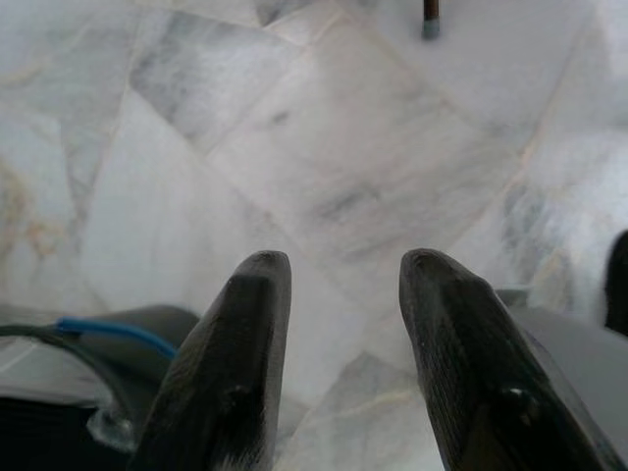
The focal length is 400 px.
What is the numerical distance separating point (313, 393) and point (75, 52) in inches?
27.91

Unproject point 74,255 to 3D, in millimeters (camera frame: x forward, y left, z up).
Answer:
(704, 426, -45)

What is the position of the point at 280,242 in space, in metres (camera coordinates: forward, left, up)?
(0.630, 0.052, -0.020)

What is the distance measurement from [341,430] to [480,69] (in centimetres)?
58.9

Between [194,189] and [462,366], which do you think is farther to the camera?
[194,189]

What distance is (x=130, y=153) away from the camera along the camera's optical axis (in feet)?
2.22

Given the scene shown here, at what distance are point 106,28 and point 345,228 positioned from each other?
53.2cm

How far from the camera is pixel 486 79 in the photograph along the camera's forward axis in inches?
22.41

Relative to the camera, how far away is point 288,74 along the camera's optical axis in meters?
0.62

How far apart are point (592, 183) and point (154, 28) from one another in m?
0.72

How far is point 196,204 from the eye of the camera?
25.80 inches

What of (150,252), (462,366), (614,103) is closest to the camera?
(462,366)

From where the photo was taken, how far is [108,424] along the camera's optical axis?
0.63 meters

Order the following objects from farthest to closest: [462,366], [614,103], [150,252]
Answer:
[150,252]
[614,103]
[462,366]

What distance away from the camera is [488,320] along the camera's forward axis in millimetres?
65

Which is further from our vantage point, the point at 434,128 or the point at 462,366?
the point at 434,128

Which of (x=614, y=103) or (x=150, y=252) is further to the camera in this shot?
(x=150, y=252)

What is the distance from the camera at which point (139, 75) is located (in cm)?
66.8

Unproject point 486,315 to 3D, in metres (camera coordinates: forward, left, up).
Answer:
(0.066, -0.029, -0.014)

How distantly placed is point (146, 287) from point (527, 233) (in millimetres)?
612

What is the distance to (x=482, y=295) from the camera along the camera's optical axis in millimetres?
71

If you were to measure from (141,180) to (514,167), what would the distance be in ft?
1.94

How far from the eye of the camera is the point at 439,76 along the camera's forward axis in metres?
0.58
